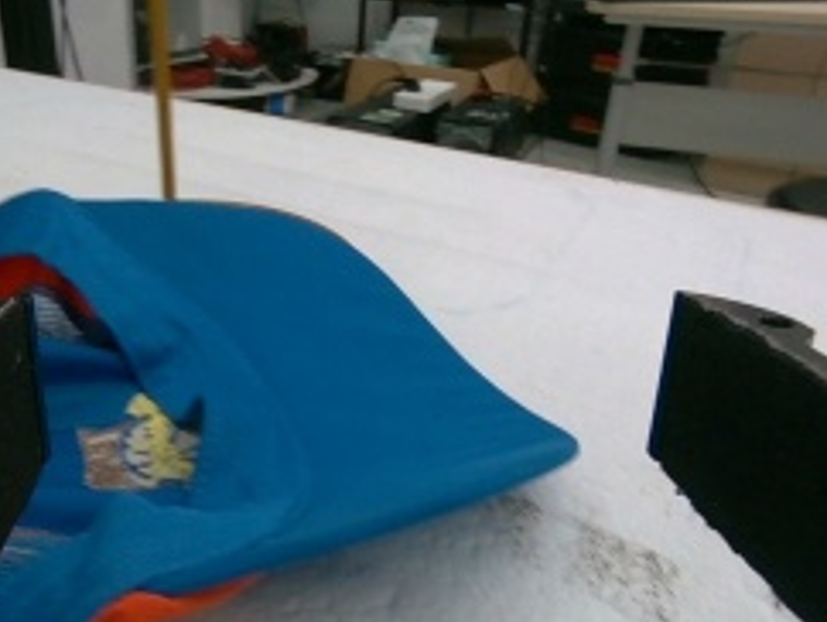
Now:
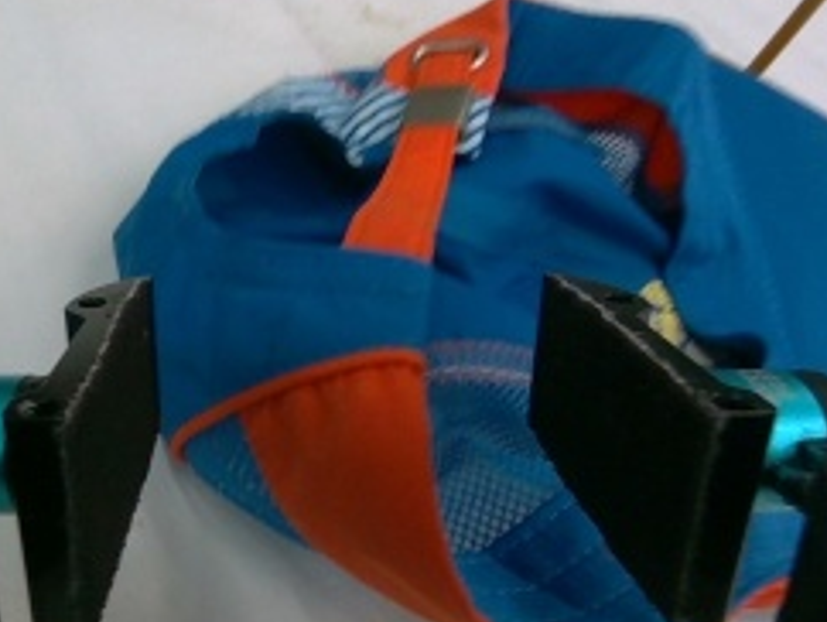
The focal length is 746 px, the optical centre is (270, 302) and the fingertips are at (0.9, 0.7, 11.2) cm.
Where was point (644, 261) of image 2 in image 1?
[119, 383]
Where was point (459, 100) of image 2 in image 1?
out of view
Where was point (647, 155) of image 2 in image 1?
[63, 299]
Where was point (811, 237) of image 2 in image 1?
[259, 292]
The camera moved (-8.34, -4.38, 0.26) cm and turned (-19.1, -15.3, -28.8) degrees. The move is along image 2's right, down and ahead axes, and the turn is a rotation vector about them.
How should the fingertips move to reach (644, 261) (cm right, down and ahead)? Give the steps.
Match in image 1: (119, 383)
Lens distortion: small
Without the rotation = (119, 383) rotated by (19.1, 15.3, 28.8) degrees = (355, 106)
Parallax in x = 355 - 644 = -289 px
Pixels from centre = 355 - 270 = 85 px
Depth = (focal length · move right - pixels from centre · move ahead) / parallax = (746 · (-8.34) - 85 · 0.26) / (-289) = (-6221.64 - 22.1) / (-289) = -6243.74 / (-289) = 21.6 cm
Right of the camera = (x - centre x) · depth / focal length = (644 - 270) · 21.6 / 746 = 10.8 cm
Down from the camera = (y - centre y) · depth / focal length = (261 - 302) · 21.6 / 746 = -1.2 cm
From the fingertips = (right, down, depth) - fingertips = (10.8, -1.2, 21.6) - (0.9, 0.7, 11.2) = (9.9, -1.9, 10.4) cm
Between the fingers? no
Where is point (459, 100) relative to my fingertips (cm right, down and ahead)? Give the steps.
Match in image 1: out of view, so can't triangulate
Depth ≈ 18.4 cm
Right of the camera = (x - centre x) · depth / focal length = (459 - 270) · 18.4 / 746 = 4.7 cm
Down from the camera = (y - centre y) · depth / focal length = (100 - 302) · 18.4 / 746 = -5.0 cm
From the fingertips = (right, down, depth) - fingertips = (4.7, -5.0, 18.4) - (0.9, 0.7, 11.2) = (3.8, -5.7, 7.2) cm
Between the fingers? no
